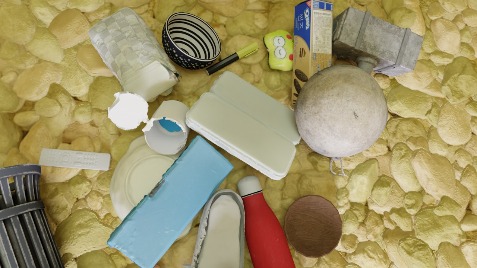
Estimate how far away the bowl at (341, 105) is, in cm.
62.4
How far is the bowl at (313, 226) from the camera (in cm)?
66.1
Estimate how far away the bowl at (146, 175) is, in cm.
64.3
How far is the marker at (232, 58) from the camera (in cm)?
72.6
